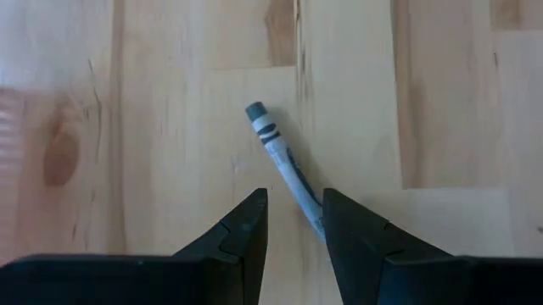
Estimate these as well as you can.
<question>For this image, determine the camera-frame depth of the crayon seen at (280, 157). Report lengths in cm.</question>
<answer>11.5cm</answer>
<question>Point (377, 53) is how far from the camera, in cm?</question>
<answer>12.4cm</answer>
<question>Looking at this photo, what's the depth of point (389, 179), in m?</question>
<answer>0.119m</answer>
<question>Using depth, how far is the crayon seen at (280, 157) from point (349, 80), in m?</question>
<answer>0.047m</answer>
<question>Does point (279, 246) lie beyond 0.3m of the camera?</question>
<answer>no</answer>
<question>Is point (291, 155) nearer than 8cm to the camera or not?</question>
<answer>no</answer>
